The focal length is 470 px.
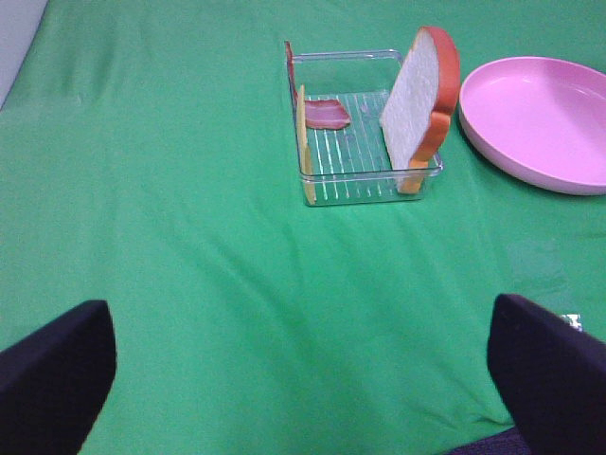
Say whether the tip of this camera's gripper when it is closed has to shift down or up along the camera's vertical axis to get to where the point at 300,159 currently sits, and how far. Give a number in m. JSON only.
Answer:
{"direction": "up", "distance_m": 0.077}

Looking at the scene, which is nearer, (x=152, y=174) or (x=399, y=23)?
(x=152, y=174)

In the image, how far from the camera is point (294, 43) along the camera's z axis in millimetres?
637

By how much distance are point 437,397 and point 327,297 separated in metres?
0.113

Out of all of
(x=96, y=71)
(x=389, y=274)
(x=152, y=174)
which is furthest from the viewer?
(x=96, y=71)

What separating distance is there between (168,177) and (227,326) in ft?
0.586

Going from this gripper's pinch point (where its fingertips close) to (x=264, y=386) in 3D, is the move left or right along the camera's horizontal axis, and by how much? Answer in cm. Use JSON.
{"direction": "left", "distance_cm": 2.7}

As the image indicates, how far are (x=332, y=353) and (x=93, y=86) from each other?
1.407 ft

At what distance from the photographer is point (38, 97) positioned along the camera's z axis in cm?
55.4

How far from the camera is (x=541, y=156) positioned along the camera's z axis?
500 mm

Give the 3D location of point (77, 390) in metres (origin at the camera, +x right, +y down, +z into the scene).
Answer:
(-0.048, 0.039, 0.102)

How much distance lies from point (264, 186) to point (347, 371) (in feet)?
0.658

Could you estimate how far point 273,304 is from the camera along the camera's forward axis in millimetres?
393

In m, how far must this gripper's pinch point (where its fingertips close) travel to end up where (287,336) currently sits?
0.265

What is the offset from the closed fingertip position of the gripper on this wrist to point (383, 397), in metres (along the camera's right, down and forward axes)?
(0.061, 0.110, 0.227)

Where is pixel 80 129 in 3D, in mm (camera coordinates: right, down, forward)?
(-245, -86, 522)

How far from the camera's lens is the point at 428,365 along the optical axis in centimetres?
36.4

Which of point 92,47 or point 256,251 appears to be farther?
point 92,47

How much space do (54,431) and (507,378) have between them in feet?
0.328

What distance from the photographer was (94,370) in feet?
0.357

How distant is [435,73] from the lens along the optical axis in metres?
0.393

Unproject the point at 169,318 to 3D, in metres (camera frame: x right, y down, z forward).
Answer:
(-0.107, 0.091, 0.384)

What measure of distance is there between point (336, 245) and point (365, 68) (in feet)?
0.793

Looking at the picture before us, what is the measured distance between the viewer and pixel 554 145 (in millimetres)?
512

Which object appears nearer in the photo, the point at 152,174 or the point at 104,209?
the point at 104,209

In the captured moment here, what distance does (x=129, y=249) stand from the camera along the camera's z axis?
425 mm

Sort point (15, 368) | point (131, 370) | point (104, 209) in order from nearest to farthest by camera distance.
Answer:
1. point (15, 368)
2. point (131, 370)
3. point (104, 209)
